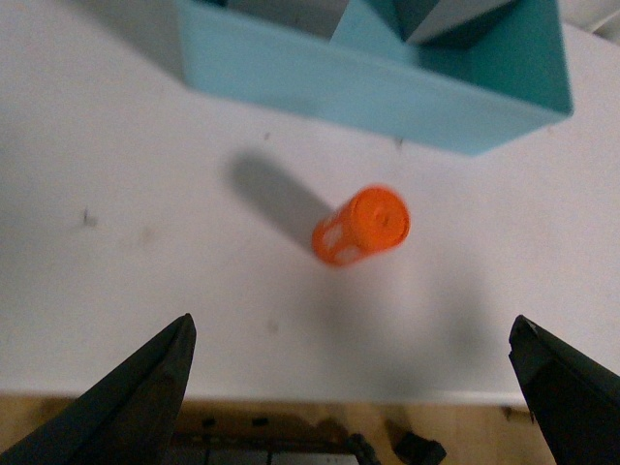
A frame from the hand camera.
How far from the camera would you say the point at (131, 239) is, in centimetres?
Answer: Roughly 28.0 centimetres.
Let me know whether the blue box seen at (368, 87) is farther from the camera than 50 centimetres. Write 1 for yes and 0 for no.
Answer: 0
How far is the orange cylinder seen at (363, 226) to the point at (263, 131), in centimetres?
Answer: Approximately 14.4 centimetres.
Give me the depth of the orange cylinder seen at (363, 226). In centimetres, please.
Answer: Somewhere near 24.9 centimetres.
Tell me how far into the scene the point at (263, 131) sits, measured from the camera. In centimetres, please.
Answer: I'd say 33.7 centimetres.
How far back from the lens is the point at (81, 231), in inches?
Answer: It's about 10.7 inches away.
